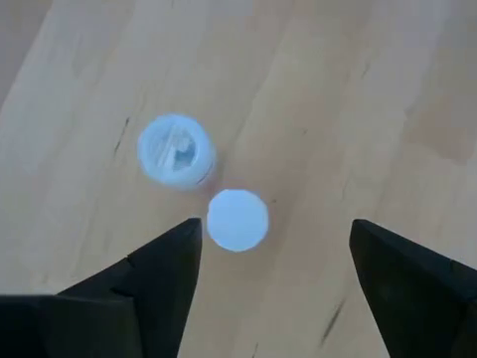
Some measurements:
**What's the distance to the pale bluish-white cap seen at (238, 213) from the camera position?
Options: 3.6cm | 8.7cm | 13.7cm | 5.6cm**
13.7cm

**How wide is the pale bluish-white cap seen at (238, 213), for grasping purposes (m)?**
0.026m

